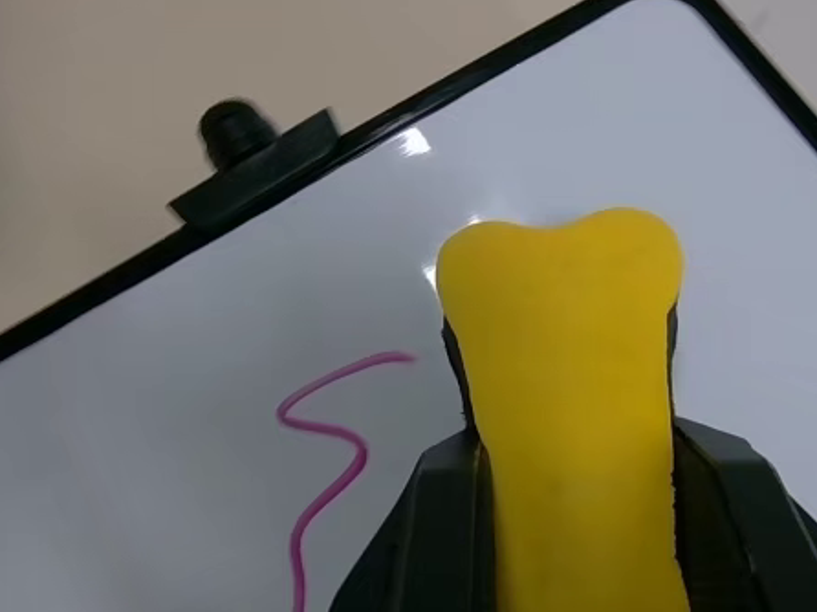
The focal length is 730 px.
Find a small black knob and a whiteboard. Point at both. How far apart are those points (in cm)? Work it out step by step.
Small black knob: at (233, 131), depth ≈ 12.2 cm
Whiteboard: at (119, 482), depth ≈ 11.4 cm
Difference in the image plane ≈ 6.0 cm
Depth difference = 12.2 − 11.4 = 0.8 cm
Total distance = √(difference in the image plane² + depth difference²) = √(6.0² + 0.8²) = 6.1 cm
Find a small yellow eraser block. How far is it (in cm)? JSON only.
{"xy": [555, 312], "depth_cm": 9.7}
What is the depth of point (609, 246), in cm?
10.0
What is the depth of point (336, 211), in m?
0.122
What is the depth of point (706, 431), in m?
0.096
